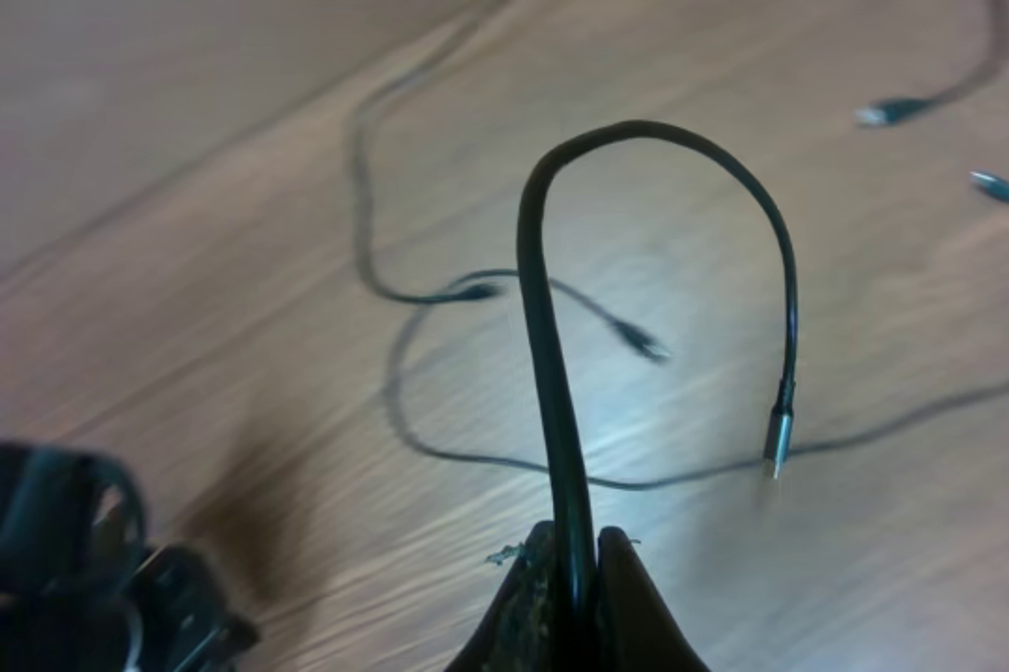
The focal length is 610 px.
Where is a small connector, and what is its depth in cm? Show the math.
Position in the image: (890, 111)
Edge pixels: (856, 117), (931, 105)
Size in the image = √((931 - 856)² + (117 - 105)²) = 76 px
True size ≈ 5.7 cm
Distance = focal length · true size / size in the image = 610 · 5.7 / 76 = 45.8 cm
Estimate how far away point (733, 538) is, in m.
0.429
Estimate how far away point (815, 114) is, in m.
0.470
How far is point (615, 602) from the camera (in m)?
0.067
